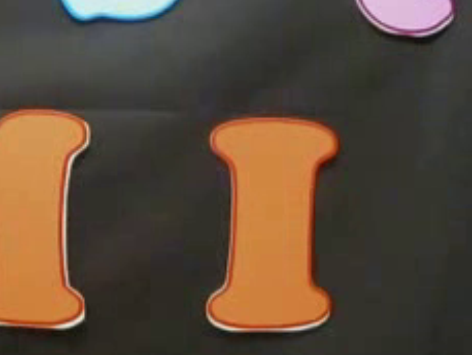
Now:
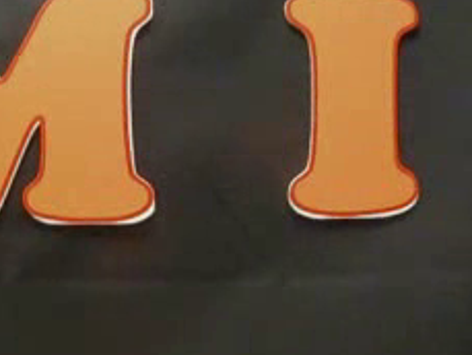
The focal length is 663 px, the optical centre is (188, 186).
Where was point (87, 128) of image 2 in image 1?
[27, 243]
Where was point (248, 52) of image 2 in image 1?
[174, 179]
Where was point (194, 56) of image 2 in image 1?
[125, 182]
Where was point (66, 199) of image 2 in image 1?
[7, 303]
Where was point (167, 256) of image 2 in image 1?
out of view
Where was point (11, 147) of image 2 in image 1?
out of view
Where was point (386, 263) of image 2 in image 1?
out of view
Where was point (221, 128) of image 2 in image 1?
[147, 245]
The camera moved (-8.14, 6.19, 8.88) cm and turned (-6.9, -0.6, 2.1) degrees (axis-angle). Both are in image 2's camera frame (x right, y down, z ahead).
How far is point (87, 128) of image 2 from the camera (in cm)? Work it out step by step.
Match in image 1: (27, 243)
Lens distortion: too large to triangulate
Depth by eye ≈ 76.7 cm
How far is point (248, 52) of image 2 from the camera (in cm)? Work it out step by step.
Match in image 1: (174, 179)
Lens distortion: too large to triangulate
Depth by eye ≈ 76.8 cm
